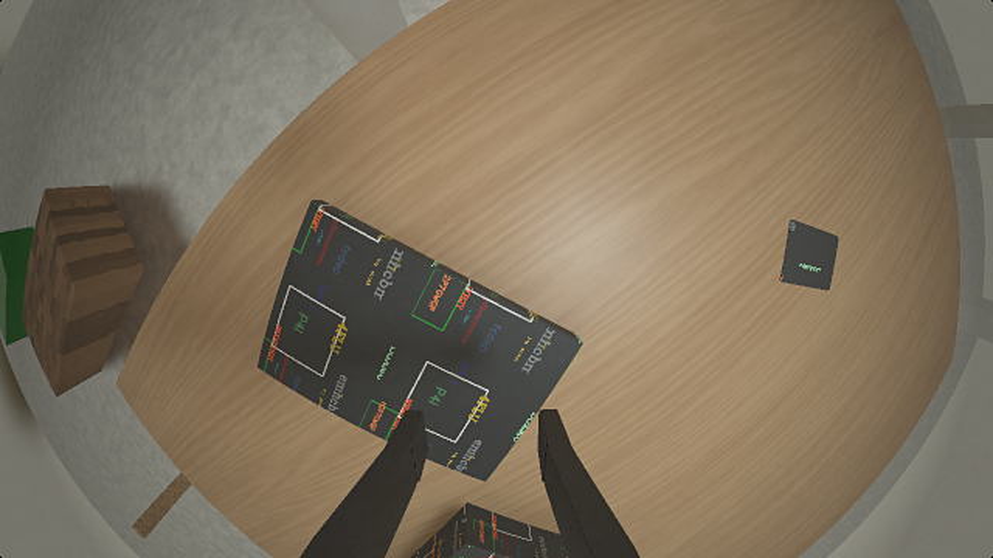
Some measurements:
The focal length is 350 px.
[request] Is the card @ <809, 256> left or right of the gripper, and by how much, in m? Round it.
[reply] Right by 0.28 meters
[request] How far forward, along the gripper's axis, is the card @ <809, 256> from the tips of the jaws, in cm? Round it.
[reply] 11 centimeters
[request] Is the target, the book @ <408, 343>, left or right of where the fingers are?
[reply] Left
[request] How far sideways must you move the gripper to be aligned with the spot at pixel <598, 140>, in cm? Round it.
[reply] Right by 7 centimeters
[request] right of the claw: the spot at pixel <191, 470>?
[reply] No
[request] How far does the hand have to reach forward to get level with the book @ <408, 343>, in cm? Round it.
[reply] 7 centimeters
